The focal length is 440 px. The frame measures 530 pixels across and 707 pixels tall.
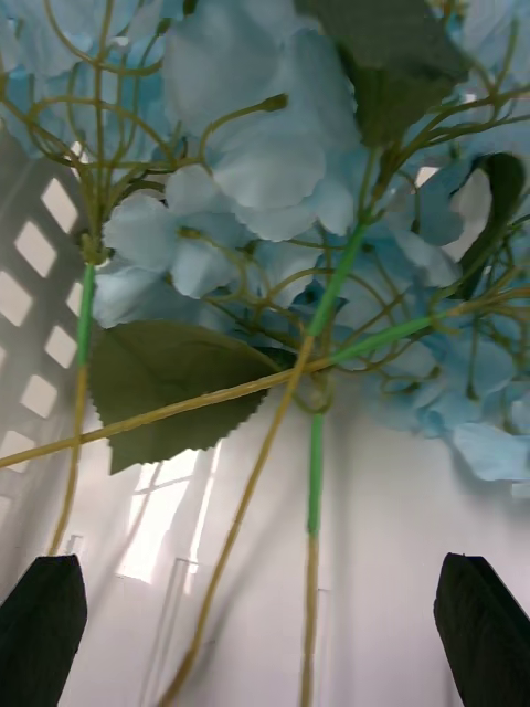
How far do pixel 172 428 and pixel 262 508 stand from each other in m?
0.05

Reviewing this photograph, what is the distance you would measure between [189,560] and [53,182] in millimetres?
170

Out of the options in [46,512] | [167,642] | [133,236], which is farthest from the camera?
[46,512]

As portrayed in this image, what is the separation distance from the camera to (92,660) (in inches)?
6.53

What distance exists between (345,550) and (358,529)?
0.01 metres

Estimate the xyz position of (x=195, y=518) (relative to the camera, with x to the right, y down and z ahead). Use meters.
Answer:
(-0.029, 0.072, 0.189)

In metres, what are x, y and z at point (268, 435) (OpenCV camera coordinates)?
(0.003, 0.038, 0.202)

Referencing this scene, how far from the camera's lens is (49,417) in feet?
0.65

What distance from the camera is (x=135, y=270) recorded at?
0.16 m

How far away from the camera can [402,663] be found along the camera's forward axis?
16.3 cm

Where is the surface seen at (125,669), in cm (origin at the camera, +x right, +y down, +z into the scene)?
(-5.3, 12.1, 16.4)

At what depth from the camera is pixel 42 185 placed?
0.580ft

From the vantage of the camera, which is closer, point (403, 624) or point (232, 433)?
point (403, 624)

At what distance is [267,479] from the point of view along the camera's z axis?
0.20 m

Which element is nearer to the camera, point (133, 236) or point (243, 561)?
point (133, 236)

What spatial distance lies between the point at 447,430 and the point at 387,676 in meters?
0.10

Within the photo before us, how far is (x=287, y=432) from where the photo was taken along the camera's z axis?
205 millimetres

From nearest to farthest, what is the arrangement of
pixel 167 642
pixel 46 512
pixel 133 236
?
1. pixel 133 236
2. pixel 167 642
3. pixel 46 512

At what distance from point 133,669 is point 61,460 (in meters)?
0.09

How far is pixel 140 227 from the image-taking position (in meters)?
0.14

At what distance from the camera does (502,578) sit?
0.573 feet

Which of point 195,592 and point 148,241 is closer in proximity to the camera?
point 148,241

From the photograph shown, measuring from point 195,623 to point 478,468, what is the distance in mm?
134
